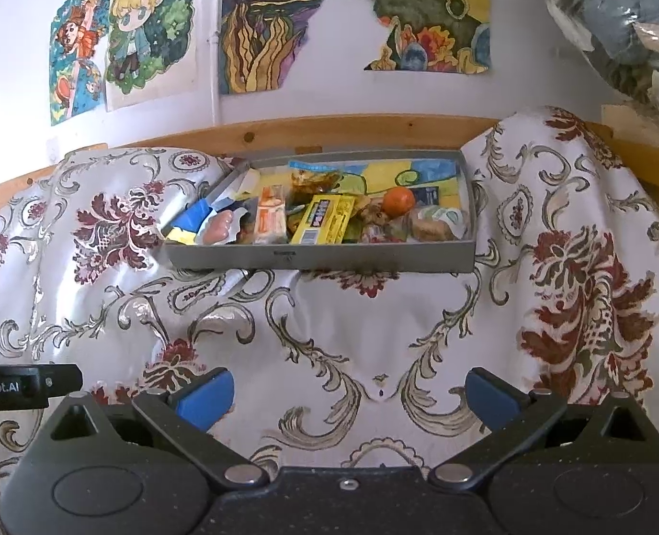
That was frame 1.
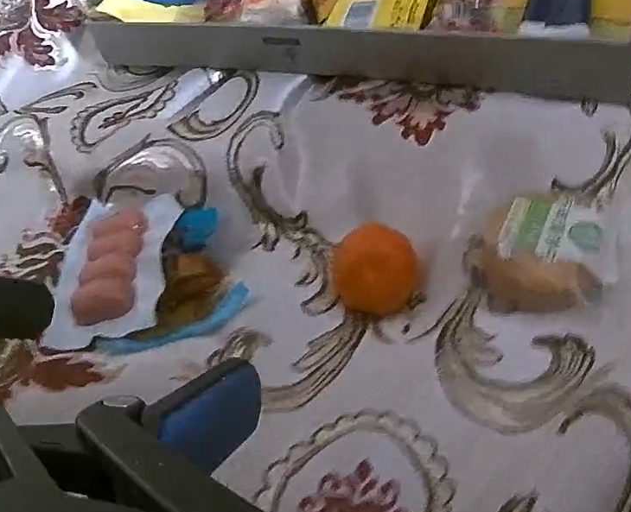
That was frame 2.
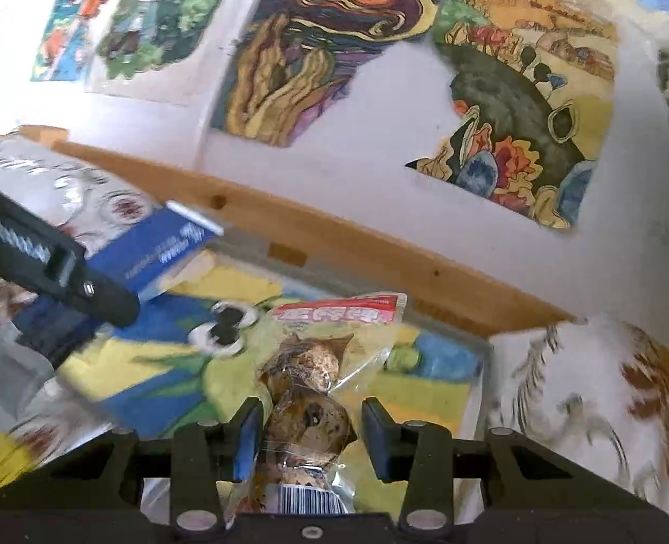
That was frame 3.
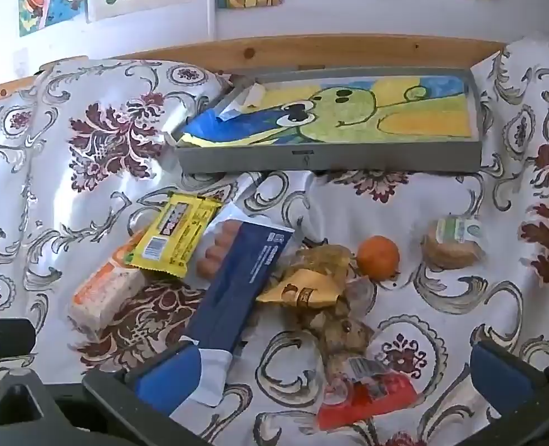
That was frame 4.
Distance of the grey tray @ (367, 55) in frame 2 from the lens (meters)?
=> About 0.316 meters
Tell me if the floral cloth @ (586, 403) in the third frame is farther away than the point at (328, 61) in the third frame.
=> No
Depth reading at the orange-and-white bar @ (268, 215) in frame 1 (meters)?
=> About 0.415 meters
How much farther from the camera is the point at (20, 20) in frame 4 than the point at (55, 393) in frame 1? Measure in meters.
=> 0.683 meters
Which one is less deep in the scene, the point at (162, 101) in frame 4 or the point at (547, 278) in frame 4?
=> The point at (547, 278) in frame 4
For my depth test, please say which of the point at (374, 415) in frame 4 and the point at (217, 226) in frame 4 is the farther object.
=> The point at (217, 226) in frame 4
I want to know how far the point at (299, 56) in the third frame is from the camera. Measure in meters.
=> About 0.493 meters
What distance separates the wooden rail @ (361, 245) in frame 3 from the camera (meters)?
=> About 0.459 meters
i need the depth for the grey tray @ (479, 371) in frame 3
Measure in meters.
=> About 0.349 meters
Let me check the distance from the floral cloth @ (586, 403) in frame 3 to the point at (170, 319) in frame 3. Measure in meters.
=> About 0.384 meters
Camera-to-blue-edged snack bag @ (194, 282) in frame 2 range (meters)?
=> About 0.296 meters
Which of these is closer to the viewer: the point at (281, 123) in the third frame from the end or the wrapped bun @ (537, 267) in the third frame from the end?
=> The wrapped bun @ (537, 267) in the third frame from the end
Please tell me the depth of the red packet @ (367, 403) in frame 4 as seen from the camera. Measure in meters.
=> About 0.217 meters
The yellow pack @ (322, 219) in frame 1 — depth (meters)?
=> About 0.386 meters
